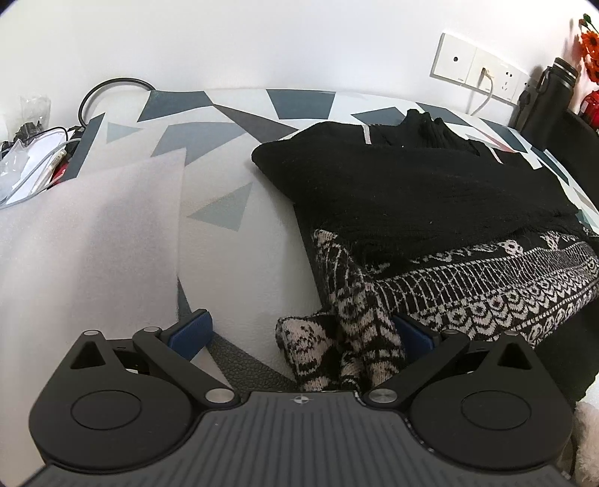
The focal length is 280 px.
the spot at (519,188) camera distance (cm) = 23.9
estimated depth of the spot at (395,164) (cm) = 22.6
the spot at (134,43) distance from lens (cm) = 26.6
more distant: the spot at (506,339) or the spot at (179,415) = spot at (506,339)
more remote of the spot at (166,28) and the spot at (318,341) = spot at (166,28)
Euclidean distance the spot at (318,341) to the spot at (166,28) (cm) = 42.9
